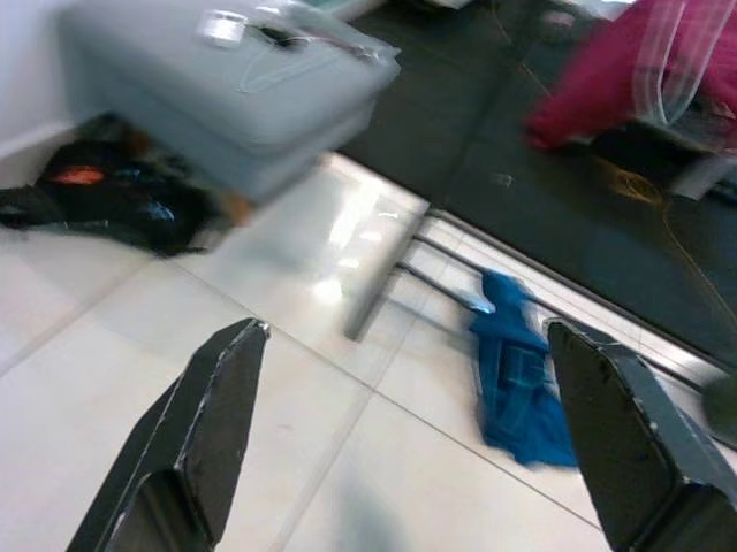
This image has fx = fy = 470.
Q1. Hey, which is nearer the camera, the spot at (424, 497) or the spot at (501, 266)?
A1. spot at (424, 497)

Q2. What's the depth of the spot at (299, 345) in this frame (cm)? Leave out the unit.
A2. 91.2

Q3. What's the z-distance of the spot at (159, 488) from the camera (cm)? Leave out the unit.
A3. 6.6

Q4. Calculate the distance from the spot at (299, 345) to the spot at (424, 497). (Unit: cm) Leave out the unit.
A4. 35.7

Q5. Distance from camera to the spot at (366, 97): does it exceed 300 cm?
A5. No

Q6. i need the depth for the spot at (525, 335)
(Unit: cm) Leave out the unit.
A6. 96.1

Q7. how far between the spot at (159, 488) and the spot at (525, 335)
(Unit: cm) Leave out the unit.
A7. 96.4

